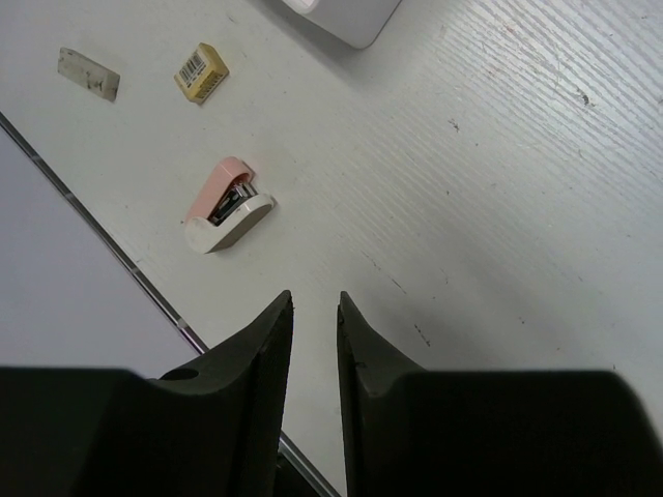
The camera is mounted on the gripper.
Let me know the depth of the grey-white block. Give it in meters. It's 0.313 m away.
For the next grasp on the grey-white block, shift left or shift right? I'm going with left.
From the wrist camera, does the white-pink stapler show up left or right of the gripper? Left for the white-pink stapler.
